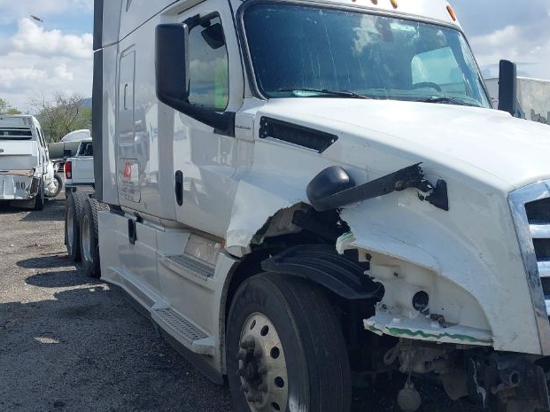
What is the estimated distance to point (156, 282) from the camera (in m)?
5.69

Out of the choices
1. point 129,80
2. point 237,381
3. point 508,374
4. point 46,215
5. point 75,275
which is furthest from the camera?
point 46,215

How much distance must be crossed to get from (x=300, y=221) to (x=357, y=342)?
0.72 meters

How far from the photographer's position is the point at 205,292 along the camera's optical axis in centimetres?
453

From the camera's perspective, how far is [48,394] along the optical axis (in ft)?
15.8

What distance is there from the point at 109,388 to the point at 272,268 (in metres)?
2.13

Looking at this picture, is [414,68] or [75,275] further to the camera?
[75,275]

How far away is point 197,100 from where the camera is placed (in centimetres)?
467

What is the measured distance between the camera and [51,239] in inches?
493

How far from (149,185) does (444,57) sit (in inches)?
107

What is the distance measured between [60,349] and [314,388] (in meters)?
3.39

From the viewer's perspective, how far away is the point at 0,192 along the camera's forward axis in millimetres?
16678

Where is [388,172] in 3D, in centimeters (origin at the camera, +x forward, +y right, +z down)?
(310, 54, -16)

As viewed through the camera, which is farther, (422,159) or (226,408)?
(226,408)

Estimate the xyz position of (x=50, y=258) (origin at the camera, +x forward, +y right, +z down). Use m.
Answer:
(10.41, -3.54, 0.82)

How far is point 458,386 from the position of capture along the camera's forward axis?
309cm

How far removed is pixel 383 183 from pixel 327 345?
0.87 m

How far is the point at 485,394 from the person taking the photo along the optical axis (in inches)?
112

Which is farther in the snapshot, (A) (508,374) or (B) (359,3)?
(B) (359,3)

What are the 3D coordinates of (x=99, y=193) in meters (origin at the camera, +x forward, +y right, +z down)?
(7.44, -1.99, -0.14)

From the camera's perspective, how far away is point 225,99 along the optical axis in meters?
4.31

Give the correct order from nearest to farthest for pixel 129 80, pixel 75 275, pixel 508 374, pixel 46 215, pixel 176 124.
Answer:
pixel 508 374, pixel 176 124, pixel 129 80, pixel 75 275, pixel 46 215

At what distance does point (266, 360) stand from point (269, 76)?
174 cm
